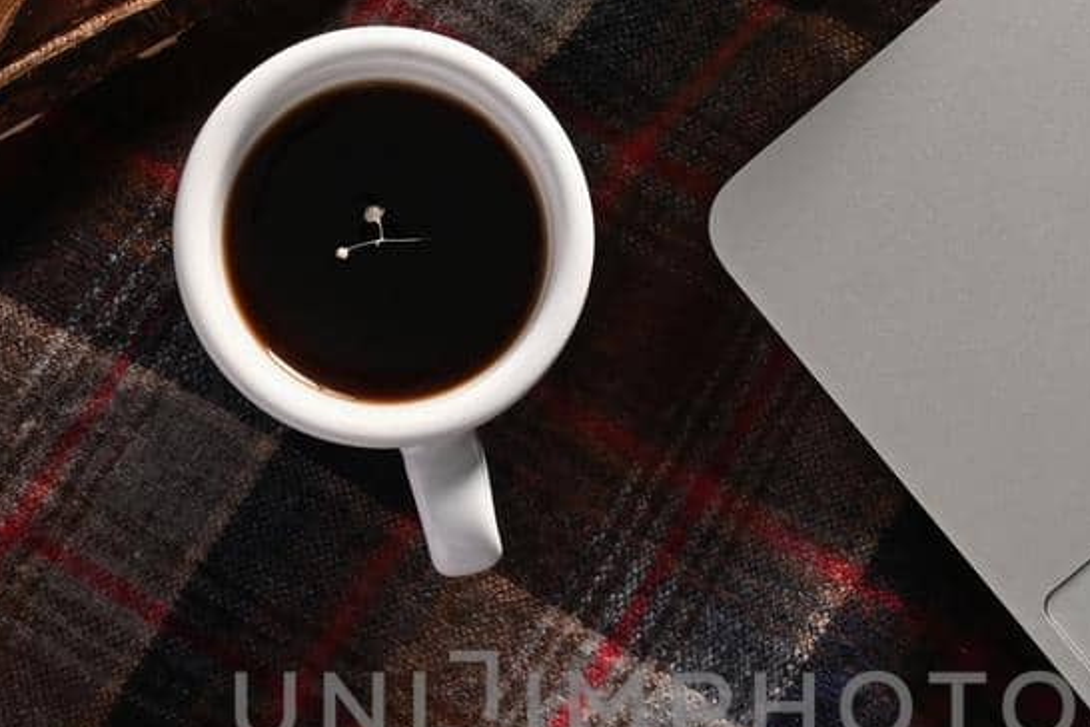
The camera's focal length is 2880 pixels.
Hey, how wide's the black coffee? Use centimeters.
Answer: 5.0 centimetres
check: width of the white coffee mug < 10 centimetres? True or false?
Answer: true
